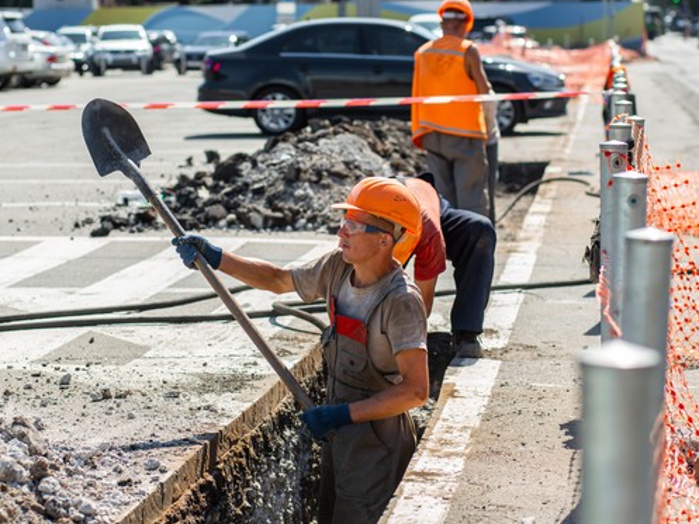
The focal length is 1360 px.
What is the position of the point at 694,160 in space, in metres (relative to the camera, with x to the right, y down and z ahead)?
(4.24, -1.24, 16.78)

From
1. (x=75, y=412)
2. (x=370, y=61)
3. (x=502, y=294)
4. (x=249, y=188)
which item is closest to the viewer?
(x=75, y=412)

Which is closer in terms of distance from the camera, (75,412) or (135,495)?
(135,495)

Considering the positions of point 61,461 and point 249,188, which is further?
point 249,188

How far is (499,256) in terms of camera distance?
1023 cm

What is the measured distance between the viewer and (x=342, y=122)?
1441cm

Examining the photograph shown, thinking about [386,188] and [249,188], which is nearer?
[386,188]

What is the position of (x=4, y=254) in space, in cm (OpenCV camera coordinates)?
(-258, -5, 1010)

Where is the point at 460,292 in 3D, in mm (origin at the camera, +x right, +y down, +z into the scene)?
(588, 164, 7193)

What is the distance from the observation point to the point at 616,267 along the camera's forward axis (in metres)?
4.74

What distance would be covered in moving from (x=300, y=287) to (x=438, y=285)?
3.40 meters

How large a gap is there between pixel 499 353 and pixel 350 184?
199 inches

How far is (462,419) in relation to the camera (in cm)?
603

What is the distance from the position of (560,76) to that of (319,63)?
4.11 m

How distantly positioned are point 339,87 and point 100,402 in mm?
14492

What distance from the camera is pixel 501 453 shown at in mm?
5570

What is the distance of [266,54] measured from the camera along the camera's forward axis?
20.3m

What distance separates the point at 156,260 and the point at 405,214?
485 centimetres

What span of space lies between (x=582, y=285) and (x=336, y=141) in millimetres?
4695

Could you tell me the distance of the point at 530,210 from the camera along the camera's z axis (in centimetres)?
1255

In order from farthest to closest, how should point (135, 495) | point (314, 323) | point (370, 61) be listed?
point (370, 61) → point (314, 323) → point (135, 495)

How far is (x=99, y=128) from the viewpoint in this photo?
6183 millimetres

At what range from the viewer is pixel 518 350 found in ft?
24.2
